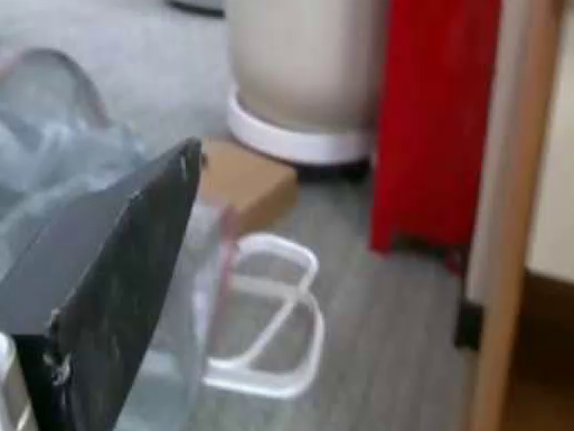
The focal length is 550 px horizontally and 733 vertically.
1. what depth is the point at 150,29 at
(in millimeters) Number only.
1983
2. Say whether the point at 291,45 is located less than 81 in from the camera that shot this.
yes
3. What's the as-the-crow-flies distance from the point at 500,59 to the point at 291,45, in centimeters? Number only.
42.1
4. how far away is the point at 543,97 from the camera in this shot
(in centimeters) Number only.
33.3
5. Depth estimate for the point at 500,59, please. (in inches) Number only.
26.0
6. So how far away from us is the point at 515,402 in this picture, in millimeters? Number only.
582
